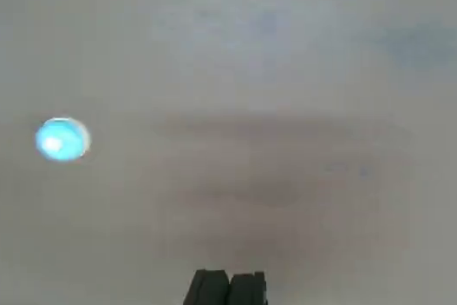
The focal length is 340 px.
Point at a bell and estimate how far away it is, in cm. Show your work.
Position in the image: (62, 139)
Edges: (63, 117), (63, 161)
Size in pixels = 161 - 117 = 44 px
Physical size ≈ 6.4 cm
Distance from the camera = focal length * physical size / size in pixels = 340 * 6.4 / 44 = 49.5 cm
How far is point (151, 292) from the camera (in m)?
0.591
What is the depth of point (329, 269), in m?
0.574
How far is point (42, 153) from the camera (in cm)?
50.7
